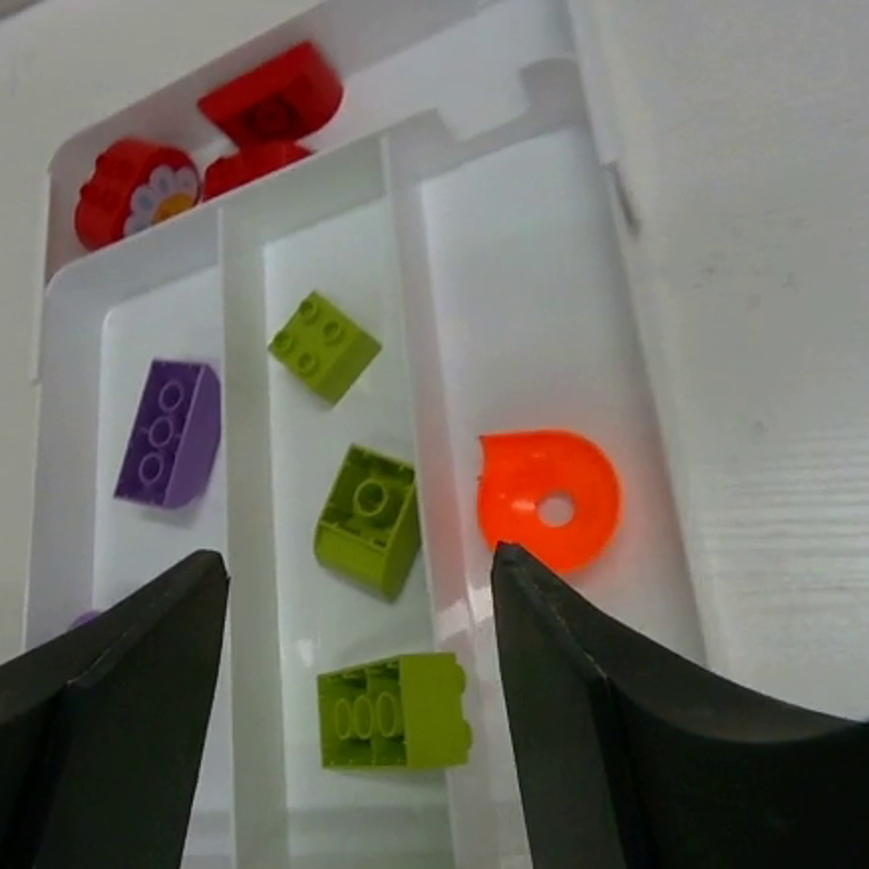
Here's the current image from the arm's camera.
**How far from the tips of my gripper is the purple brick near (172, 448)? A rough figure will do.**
About 20 cm straight-line.

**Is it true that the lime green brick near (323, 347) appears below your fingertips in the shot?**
No.

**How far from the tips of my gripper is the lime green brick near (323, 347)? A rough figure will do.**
About 17 cm straight-line.

